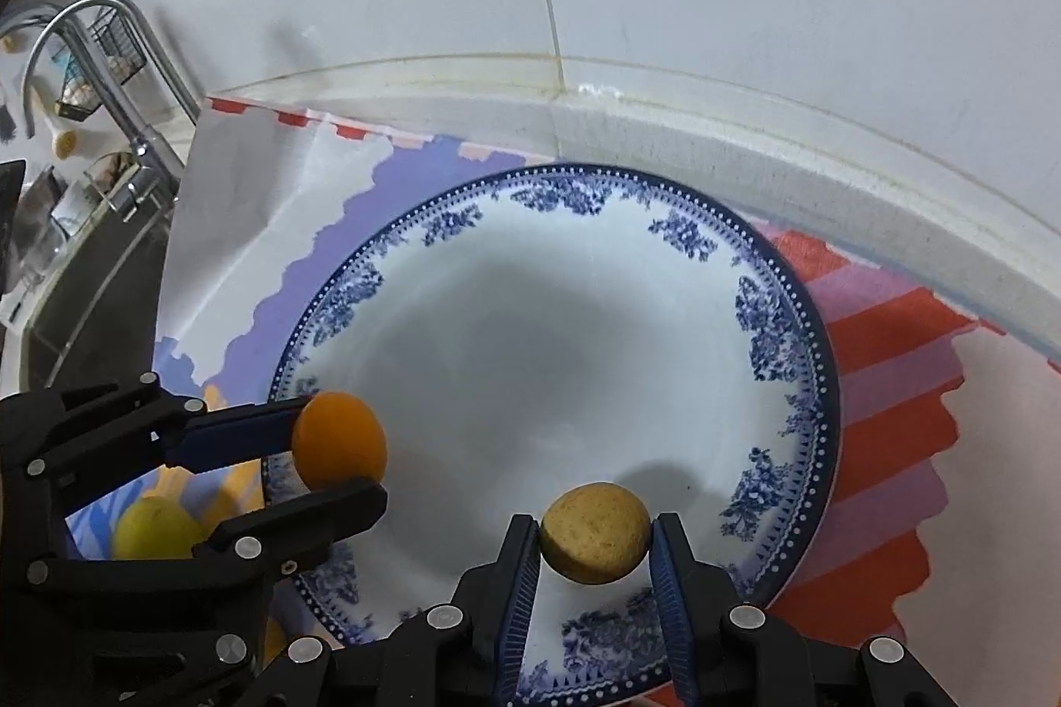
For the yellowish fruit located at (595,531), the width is 27 mm.
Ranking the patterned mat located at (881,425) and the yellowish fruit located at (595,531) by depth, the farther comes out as the patterned mat.
